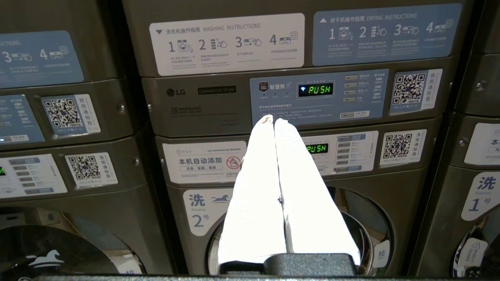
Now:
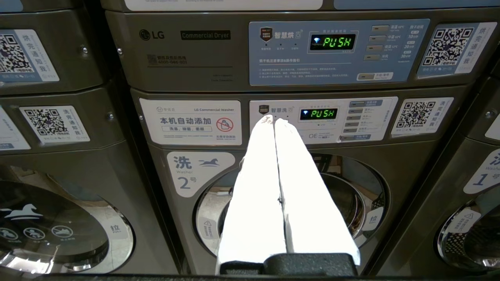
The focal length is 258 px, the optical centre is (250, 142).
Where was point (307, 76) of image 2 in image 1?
[298, 117]
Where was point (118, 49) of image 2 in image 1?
[149, 105]
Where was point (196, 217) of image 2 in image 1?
[208, 259]
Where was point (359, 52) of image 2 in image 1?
[338, 96]
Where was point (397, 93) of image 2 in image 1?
[377, 128]
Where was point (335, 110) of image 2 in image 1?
[326, 145]
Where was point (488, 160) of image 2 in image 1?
[474, 185]
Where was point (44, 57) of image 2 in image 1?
[92, 114]
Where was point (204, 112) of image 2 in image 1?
[216, 152]
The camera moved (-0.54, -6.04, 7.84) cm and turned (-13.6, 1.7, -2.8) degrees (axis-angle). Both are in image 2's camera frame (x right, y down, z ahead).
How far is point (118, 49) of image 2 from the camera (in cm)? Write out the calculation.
In image 1: (149, 105)
Lens distortion: small
With the camera's turn undone = (149, 105) rotated by (13.6, -1.7, 2.8) degrees = (136, 32)
Shift in x = 136 - 118 = 18 px
Pixels from centre = 136 - 250 = -114 px
Depth = (focal length × move right - pixels from centre × move ahead) / shift = (258 × (-0.54) - (-114) × 7.84) / 18 = (-139.32 - (-893.76)) / 18 = 754.44 / 18 = 41.9 cm
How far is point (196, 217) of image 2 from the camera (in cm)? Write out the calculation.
In image 1: (208, 259)
Lens distortion: small
With the camera's turn undone = (208, 259) rotated by (13.6, -1.7, 2.8) degrees = (200, 189)
Shift in y = 189 - 217 = -28 px
Pixels from centre = 189 - 142 = 47 px
Depth = (focal length × move down - pixels from centre × move ahead) / shift = (258 × (-6.04) - 47 × 7.84) / (-28) = (-1558.32 - 368.48) / (-28) = -1926.8 / (-28) = 68.8 cm
